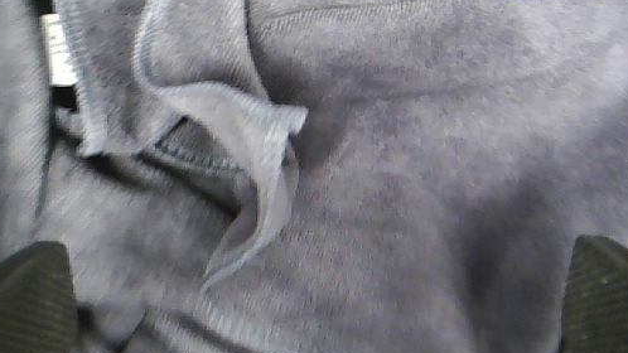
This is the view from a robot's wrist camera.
[request] If you swept your gaze across the photo from one side edge to the other, which edge, left or right, should you start from to reach the small white tag at (63, 75) as late as possible?
[reply] Right
[request] To slide the small white tag at (63, 75) toward the centre of the photo, which side of it should you push on, left or right?
[reply] Left
